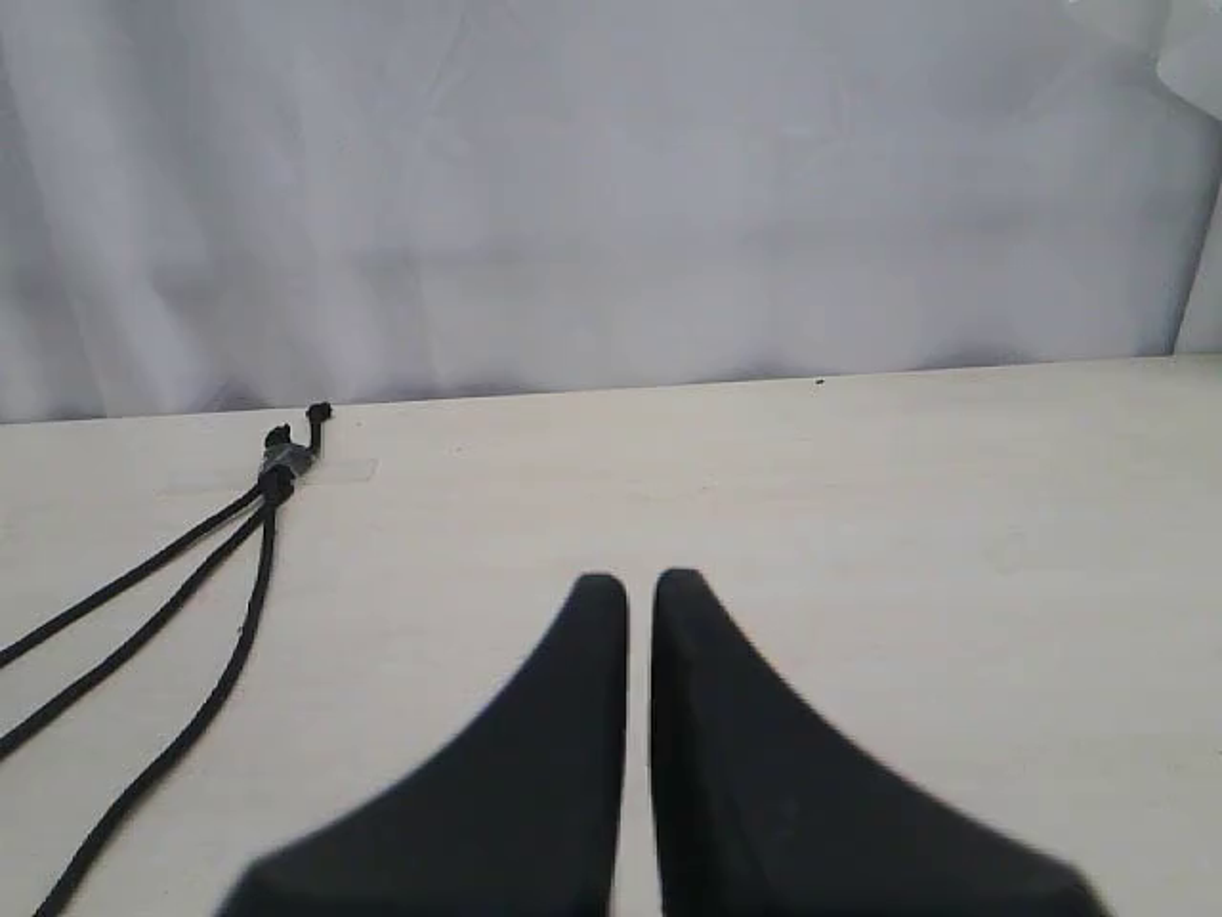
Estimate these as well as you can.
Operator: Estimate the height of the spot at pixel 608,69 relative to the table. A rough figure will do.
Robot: It's 0.24 m up.
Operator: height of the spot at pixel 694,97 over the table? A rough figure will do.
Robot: It's 0.21 m up.
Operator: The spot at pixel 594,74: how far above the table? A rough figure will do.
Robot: Its height is 0.23 m.
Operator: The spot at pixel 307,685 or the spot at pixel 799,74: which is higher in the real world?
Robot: The spot at pixel 799,74 is higher.
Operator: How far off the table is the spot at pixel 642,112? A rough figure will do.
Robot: Its height is 0.21 m.
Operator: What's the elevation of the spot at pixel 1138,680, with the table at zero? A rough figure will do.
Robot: Its height is 0.00 m.
